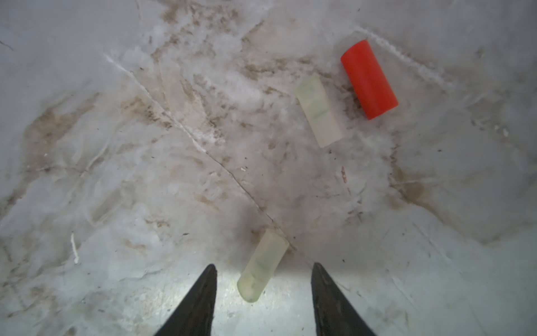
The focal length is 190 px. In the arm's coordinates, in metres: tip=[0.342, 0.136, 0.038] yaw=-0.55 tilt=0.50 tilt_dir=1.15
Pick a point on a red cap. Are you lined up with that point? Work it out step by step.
Red cap: at (369, 79)
Where the gripper would land: (265, 254)
Gap right in the image ≈ 0.058 m
Gap up in the image ≈ 0.094 m
Image right, in the arm's axes = (cos(yaw), sin(yaw)) = (cos(-0.55), sin(-0.55)) = (0.853, -0.523)
Image up, in the arm's axes = (-sin(yaw), cos(yaw)) = (0.523, 0.853)
Move = gap right * image right + gap up * image up = 0.058 * (0.853, -0.523) + 0.094 * (0.523, 0.853) = (0.099, 0.050) m
Goal = tip + move = (0.342, 0.136) + (0.099, 0.050) = (0.441, 0.186) m
Length of the move = sqrt(0.099^2 + 0.050^2) = 0.111 m
Lined up (within 0.02 m)? 0.111 >= 0.02, so no
